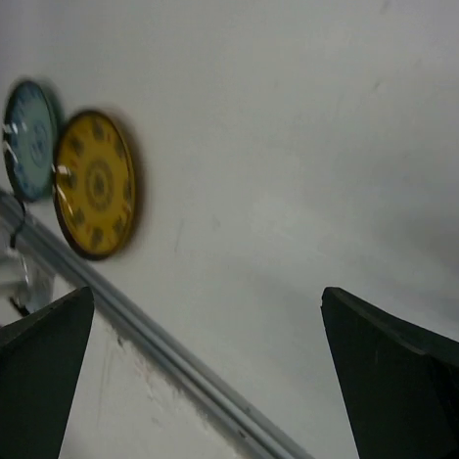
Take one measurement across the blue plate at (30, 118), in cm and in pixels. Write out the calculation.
Real span ≈ 14.8 cm
Edges: (21, 198), (36, 82)
Span in the image = √((36 − 21)² + (198 − 82)²) = 117 px
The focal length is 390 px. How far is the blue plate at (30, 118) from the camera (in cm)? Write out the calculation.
Depth = focal length × real span / span in the image = 390 × 14.8 / 117 = 49.3 cm
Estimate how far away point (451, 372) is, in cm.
7.0
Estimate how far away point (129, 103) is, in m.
0.347
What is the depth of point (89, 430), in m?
0.452
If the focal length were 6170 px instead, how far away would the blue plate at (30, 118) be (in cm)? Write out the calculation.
Depth = focal length × real span / span in the image = 6170 × 14.8 / 117 = 780.5 cm
